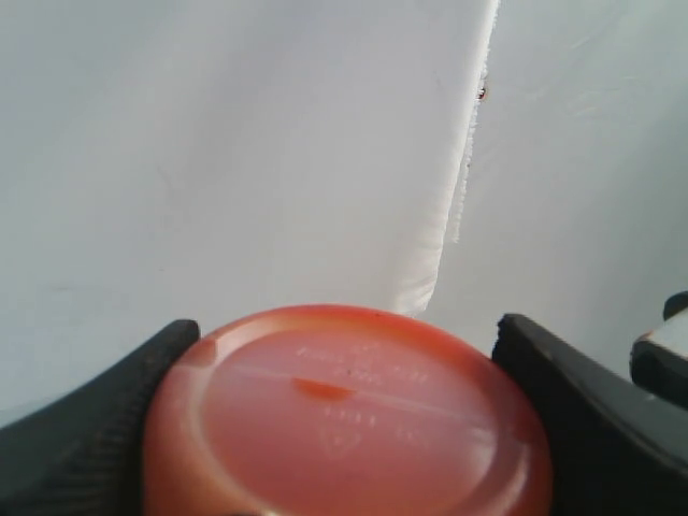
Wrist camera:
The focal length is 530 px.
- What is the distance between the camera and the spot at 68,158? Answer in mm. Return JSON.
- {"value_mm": 367}
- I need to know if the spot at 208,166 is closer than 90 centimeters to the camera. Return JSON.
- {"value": true}
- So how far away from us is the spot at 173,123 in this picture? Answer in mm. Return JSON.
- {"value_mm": 384}
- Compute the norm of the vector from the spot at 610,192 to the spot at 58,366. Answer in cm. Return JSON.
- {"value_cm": 62.6}
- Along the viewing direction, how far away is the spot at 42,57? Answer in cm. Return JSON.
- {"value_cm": 33.5}
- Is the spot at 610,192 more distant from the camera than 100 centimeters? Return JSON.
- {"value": false}
